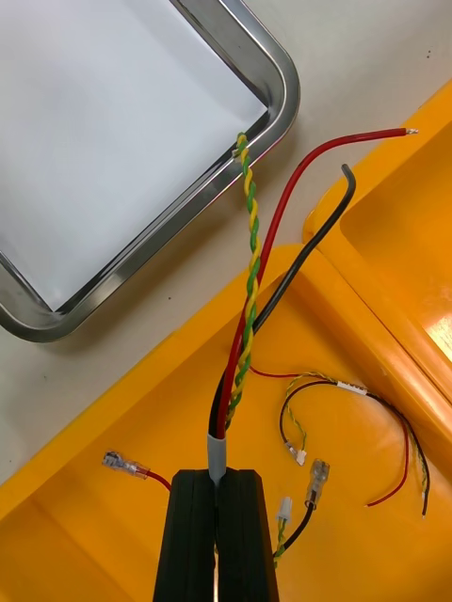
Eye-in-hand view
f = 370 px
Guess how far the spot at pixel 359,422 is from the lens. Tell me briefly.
Somewhere near 0.282 m.

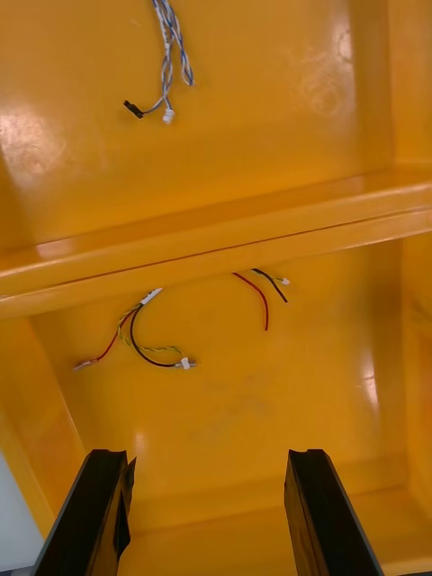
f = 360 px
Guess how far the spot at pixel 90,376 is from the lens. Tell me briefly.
Somewhere near 0.303 m.

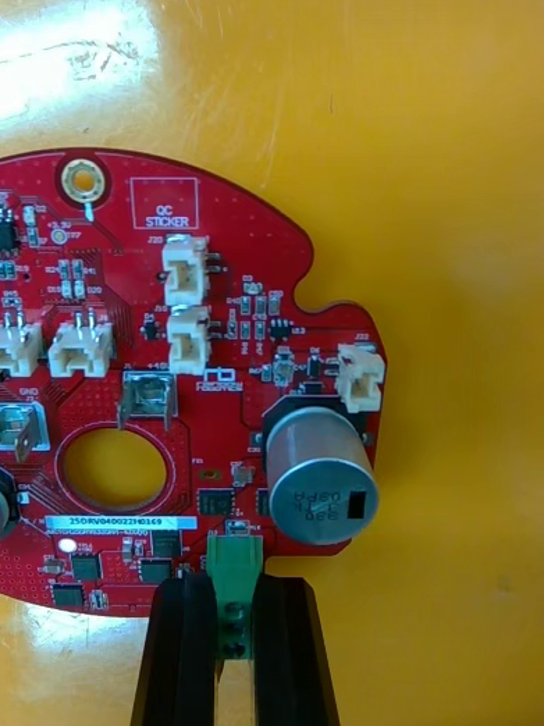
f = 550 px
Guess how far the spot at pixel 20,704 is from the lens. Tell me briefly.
Somewhere near 0.120 m.

